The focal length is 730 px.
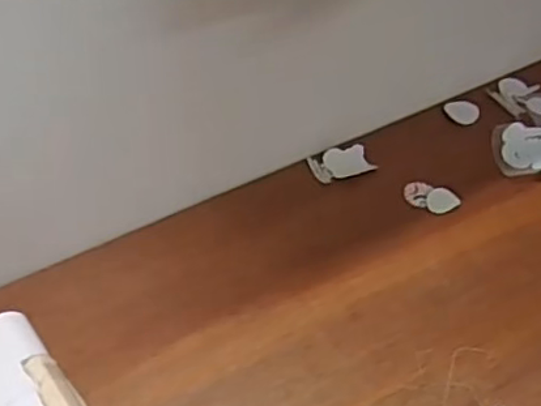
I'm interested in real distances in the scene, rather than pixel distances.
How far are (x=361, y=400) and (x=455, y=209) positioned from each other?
390mm

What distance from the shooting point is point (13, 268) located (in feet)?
3.544

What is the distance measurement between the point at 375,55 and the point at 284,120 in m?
0.214

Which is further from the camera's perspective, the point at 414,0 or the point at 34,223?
the point at 414,0

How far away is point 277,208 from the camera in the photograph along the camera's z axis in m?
1.146

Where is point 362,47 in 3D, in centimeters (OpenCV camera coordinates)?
(15.8, -26.2, 128.2)

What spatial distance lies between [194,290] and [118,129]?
0.877 feet

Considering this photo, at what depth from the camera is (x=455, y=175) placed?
1.203 meters

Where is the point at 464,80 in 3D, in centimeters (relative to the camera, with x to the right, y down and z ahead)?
(39.6, -24.7, 151.8)

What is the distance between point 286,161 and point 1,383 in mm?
687

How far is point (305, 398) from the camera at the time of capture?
0.891 meters

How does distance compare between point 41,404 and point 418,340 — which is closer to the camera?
point 41,404

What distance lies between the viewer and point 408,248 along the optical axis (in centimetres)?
108.2

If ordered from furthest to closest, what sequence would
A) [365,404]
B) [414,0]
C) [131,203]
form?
[414,0] > [131,203] > [365,404]

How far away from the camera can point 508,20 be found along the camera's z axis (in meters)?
1.506

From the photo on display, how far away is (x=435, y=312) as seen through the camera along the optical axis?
997mm

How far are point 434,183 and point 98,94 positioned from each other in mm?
537

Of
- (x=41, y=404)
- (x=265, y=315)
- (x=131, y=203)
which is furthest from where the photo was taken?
(x=131, y=203)

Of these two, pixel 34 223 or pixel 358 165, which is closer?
pixel 34 223

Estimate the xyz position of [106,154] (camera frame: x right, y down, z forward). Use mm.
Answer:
(-241, -69, 1100)

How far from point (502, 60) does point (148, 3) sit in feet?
2.687

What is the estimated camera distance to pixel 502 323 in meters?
0.993

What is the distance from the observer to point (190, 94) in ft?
3.729
